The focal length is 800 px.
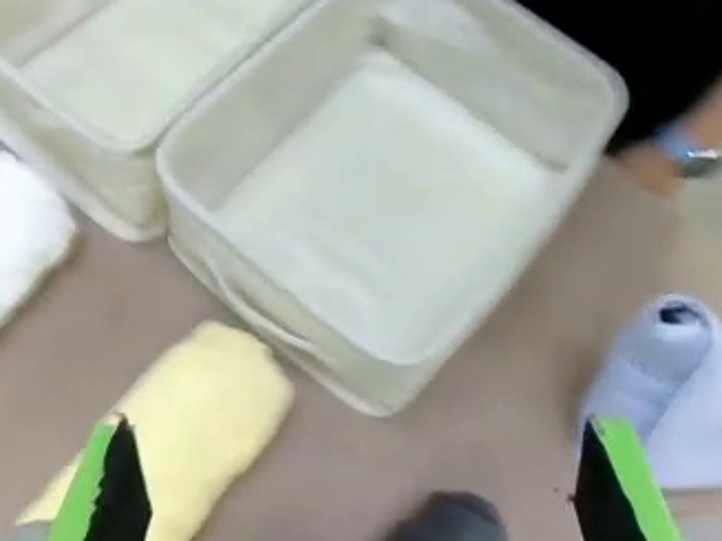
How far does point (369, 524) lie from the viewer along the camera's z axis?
554 millimetres

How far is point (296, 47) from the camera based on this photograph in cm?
57.0

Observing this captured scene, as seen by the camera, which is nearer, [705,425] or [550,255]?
[705,425]

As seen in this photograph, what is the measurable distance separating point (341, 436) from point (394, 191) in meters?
0.203

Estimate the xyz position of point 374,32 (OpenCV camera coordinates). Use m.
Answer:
(0.011, -0.203, 0.663)

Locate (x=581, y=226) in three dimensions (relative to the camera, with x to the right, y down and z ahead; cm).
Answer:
(18.6, -3.6, 66.0)

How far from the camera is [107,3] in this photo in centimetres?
68.1

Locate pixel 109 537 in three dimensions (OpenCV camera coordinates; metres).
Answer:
(-0.039, 0.043, 0.118)

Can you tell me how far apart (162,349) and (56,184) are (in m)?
0.164

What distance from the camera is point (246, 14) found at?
0.694 m

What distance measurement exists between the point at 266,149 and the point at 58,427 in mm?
272

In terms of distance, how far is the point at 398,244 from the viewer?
63.2 cm

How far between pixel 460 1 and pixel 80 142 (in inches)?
12.13

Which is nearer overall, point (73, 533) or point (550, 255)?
point (73, 533)

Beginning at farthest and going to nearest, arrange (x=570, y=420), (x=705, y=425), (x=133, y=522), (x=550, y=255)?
(x=550, y=255) > (x=570, y=420) > (x=705, y=425) > (x=133, y=522)

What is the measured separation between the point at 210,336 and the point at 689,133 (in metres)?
0.441

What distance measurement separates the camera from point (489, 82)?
2.103ft

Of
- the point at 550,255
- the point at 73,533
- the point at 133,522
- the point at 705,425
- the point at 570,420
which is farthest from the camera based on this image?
the point at 550,255

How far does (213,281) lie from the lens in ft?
1.875

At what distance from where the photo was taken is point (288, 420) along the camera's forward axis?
576mm

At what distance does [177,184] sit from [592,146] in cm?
28.6

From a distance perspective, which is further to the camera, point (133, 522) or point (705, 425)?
point (705, 425)

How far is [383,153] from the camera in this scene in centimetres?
66.0
